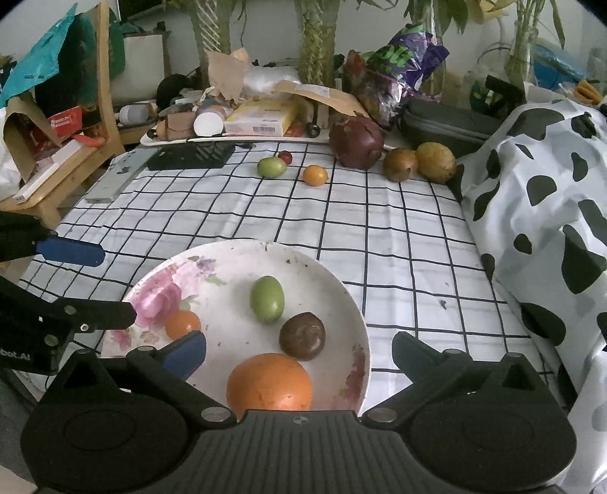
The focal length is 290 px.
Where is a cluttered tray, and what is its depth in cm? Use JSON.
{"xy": [227, 139], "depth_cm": 42.7}
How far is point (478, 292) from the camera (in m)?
0.240
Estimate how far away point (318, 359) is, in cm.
19.7
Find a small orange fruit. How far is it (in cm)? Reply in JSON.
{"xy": [181, 323], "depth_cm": 20.0}
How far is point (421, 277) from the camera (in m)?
0.253
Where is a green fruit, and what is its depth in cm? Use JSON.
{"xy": [267, 298], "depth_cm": 21.2}
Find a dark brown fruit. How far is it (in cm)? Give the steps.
Pixel: (302, 336)
Edge pixels: (286, 320), (319, 353)
Size in pixels = √((319 − 286)² + (353 − 320)²) = 47 px
Actual size ≈ 3.2 cm
Depth = focal length × actual size ÷ size in pixels = 290 × 3.2 ÷ 47 = 19.7 cm
